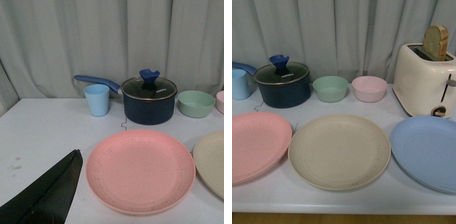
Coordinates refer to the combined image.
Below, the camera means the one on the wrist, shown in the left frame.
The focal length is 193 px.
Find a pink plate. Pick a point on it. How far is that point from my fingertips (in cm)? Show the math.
Where the fingertips would meet: at (155, 151), depth ~ 10.2 cm
Pink plate: at (140, 170), depth ~ 42.1 cm
Forward = object depth - fingertip depth = 42.1 - 10.2 = 31.9 cm
Right of the fingertips ~ -0.6 cm
Down from the fingertips ~ 10.9 cm
Straight-line distance = sqrt(forward**2 + right**2 + down**2) = sqrt(31.9**2 + (-0.6)**2 + 10.9**2) = 33.7 cm
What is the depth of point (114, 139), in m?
0.483
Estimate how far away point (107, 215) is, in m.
0.340
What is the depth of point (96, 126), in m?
0.566
